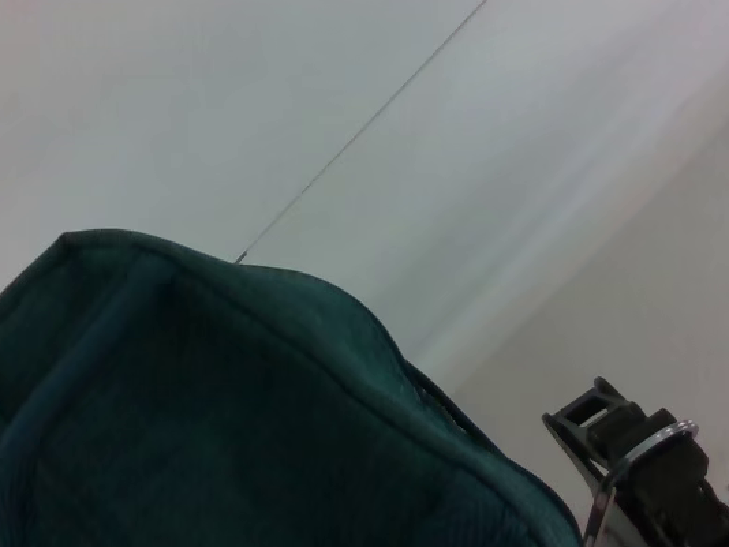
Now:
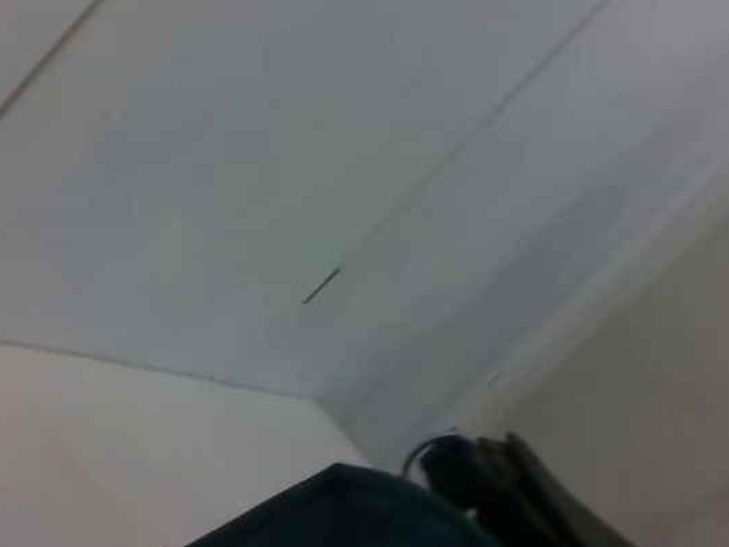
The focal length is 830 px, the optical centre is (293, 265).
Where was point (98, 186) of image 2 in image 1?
[8, 147]
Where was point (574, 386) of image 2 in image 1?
[487, 390]
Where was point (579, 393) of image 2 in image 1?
[492, 396]
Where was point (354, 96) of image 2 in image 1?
[249, 75]
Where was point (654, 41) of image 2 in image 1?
[528, 44]
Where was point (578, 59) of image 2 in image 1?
[457, 56]
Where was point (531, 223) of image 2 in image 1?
[430, 217]
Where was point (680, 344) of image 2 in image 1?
[583, 346]
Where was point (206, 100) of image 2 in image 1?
[109, 68]
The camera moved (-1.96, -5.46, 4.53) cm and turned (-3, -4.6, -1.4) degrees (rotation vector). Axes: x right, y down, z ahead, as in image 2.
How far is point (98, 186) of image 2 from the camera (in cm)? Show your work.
In image 1: (8, 147)
Lens distortion: small
Without the rotation = (8, 147) rotated by (3, 4.6, 1.4) degrees = (82, 100)
Disparity in y = 100 - 186 = -86 px
Pixels from centre = 100 - 265 = -165 px
Depth = (focal length × move down - pixels from centre × move ahead) / disparity = (830 × (-5.46) - (-165) × 4.53) / (-86) = (-4531.8 - (-747.45)) / (-86) = -3784.35 / (-86) = 44.0 cm
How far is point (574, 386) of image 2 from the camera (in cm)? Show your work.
In image 1: (487, 390)
Lens distortion: small
Without the rotation = (487, 390) rotated by (3, 4.6, 1.4) degrees = (555, 354)
Disparity in y = 354 - 386 = -32 px
Pixels from centre = 354 - 265 = 89 px
Depth = (focal length × move down - pixels from centre × move ahead) / disparity = (830 × (-5.46) - 89 × 4.53) / (-32) = (-4531.8 - 403.17) / (-32) = -4934.97 / (-32) = 154.2 cm
